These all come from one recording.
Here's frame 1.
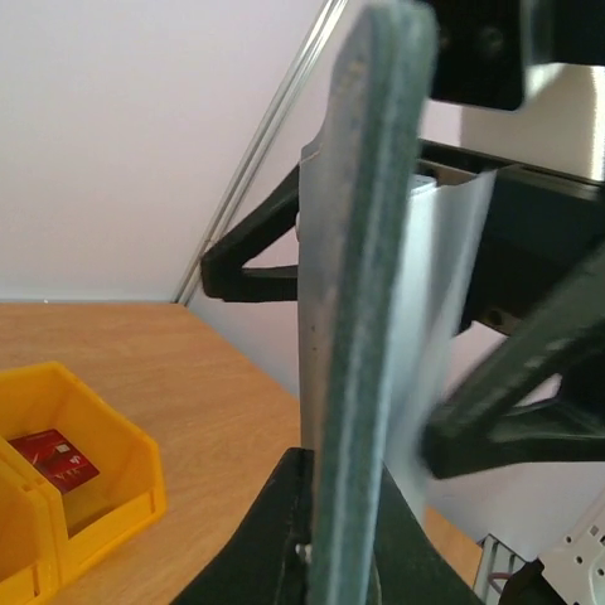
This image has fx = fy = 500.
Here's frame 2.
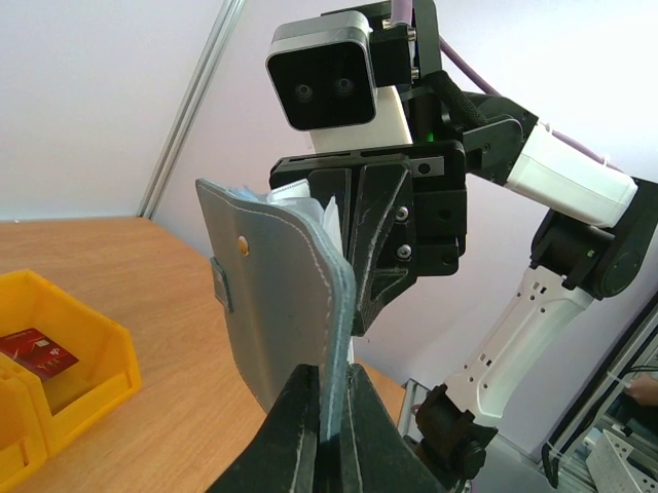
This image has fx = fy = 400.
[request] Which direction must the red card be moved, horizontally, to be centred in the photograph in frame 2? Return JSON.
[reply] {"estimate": "right"}
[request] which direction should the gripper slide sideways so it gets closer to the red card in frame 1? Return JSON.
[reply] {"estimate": "left"}
